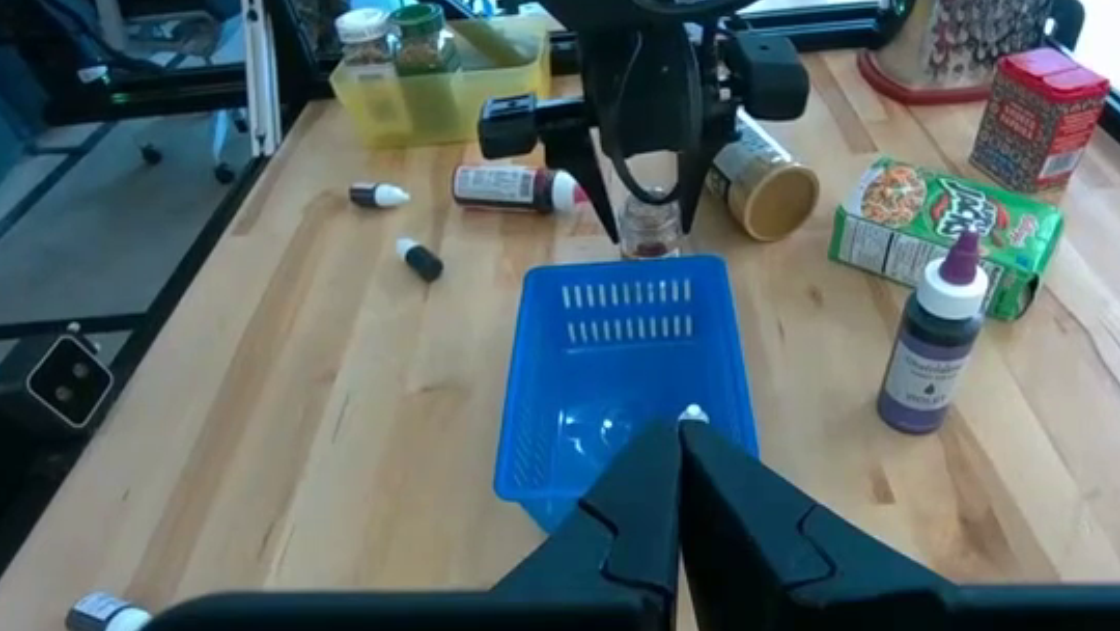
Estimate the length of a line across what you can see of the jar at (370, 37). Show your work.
Actual span ≈ 4.7 cm
Edges: (339, 37), (397, 37)
Apparent span = 397 - 339 = 58 px
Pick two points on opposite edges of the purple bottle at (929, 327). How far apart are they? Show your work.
Actual span ≈ 3.1 cm
Edges: (904, 317), (971, 345)
Apparent span = √((971 - 904)² + (345 - 317)²) = 73 px
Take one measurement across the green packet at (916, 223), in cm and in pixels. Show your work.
Actual span ≈ 11.9 cm
Edges: (848, 199), (1043, 268)
Apparent span = √((1043 - 848)² + (268 - 199)²) = 207 px
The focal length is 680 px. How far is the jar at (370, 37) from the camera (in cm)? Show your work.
Depth = focal length × actual span / apparent span = 680 × 4.7 / 58 = 55.1 cm
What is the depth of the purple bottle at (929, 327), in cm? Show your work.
Depth = focal length × actual span / apparent span = 680 × 3.1 / 73 = 28.9 cm
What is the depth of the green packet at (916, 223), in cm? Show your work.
Depth = focal length × actual span / apparent span = 680 × 11.9 / 207 = 39.1 cm
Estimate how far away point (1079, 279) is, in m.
0.426
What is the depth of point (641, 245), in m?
0.449
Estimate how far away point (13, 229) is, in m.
2.220
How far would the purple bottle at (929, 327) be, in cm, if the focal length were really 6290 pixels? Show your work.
Depth = focal length × actual span / apparent span = 6290 × 3.1 / 73 = 267.1 cm
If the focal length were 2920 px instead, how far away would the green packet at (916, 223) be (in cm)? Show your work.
Depth = focal length × actual span / apparent span = 2920 × 11.9 / 207 = 167.9 cm
